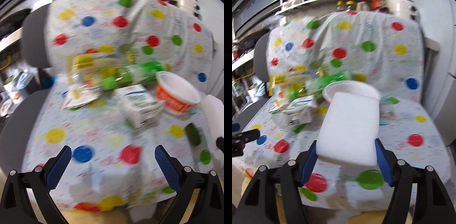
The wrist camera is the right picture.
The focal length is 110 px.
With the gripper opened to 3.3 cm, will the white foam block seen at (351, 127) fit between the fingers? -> No
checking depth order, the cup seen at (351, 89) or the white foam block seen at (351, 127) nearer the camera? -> white foam block
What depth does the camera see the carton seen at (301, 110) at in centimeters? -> 21.6
